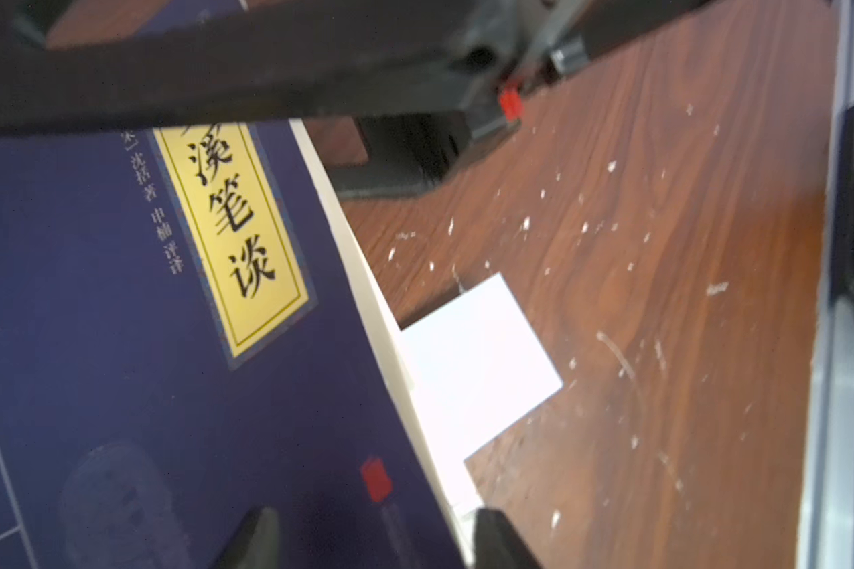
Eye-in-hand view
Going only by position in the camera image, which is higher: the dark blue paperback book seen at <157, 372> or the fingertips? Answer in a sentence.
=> In the camera image, the dark blue paperback book seen at <157, 372> appears higher than the fingertips.
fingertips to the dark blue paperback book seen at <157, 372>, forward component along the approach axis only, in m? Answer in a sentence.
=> Projected onto the approach axis, the distance from the fingertips to the dark blue paperback book seen at <157, 372> comes to 0.039 m.
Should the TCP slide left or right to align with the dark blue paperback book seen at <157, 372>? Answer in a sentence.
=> The lateral correction needed for the dark blue paperback book seen at <157, 372> is to the left.
